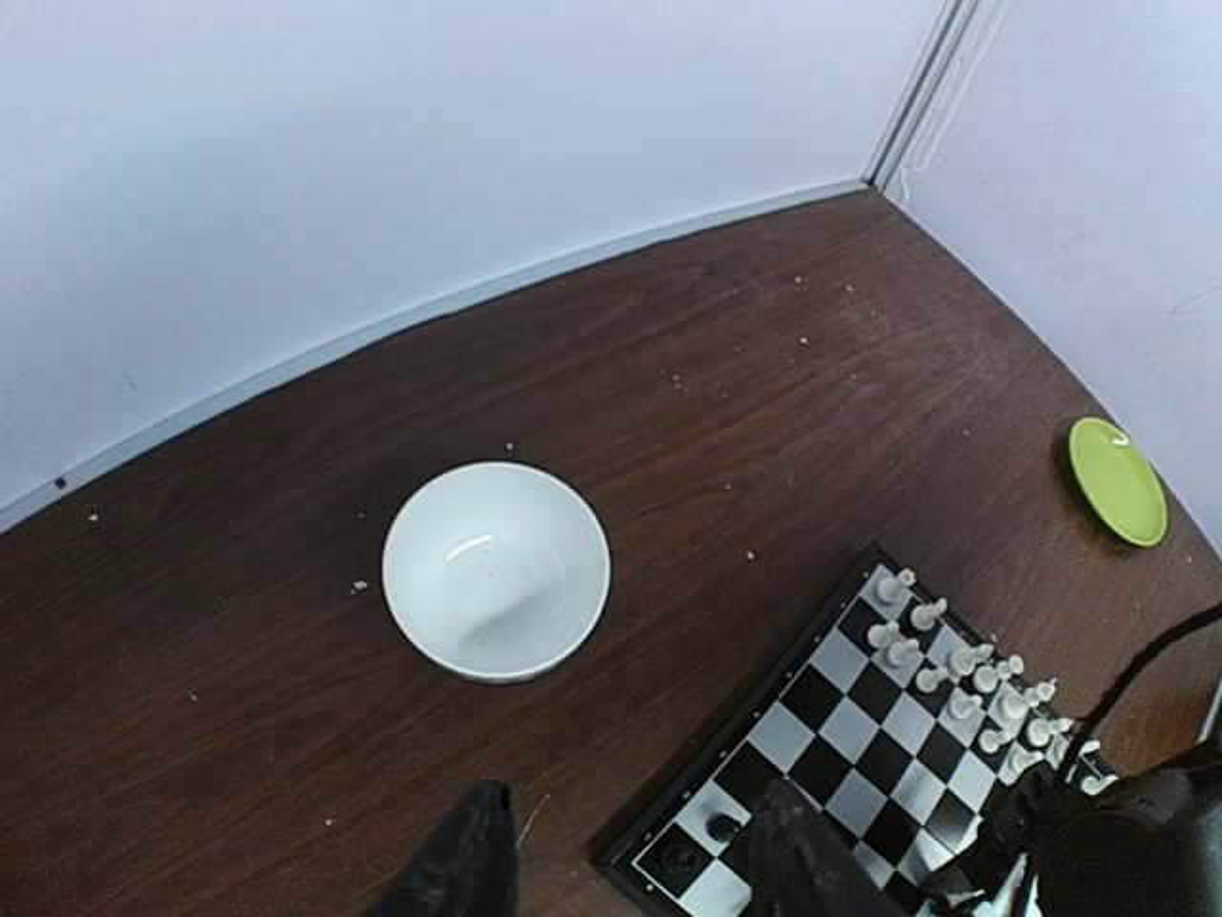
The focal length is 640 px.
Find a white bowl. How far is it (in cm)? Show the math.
Position in the image: (499, 554)
Opposite edges: (394, 520), (595, 621)
Size in the image = sqrt((595 - 394)^2 + (621 - 520)^2) = 225 px
Actual size: about 11.8 cm
Depth = focal length * actual size / size in the image = 640 * 11.8 / 225 = 33.6 cm
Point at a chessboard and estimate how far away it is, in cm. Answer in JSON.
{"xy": [884, 753], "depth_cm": 34.9}
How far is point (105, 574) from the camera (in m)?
0.327
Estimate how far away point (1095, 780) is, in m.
0.350
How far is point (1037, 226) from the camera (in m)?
0.645
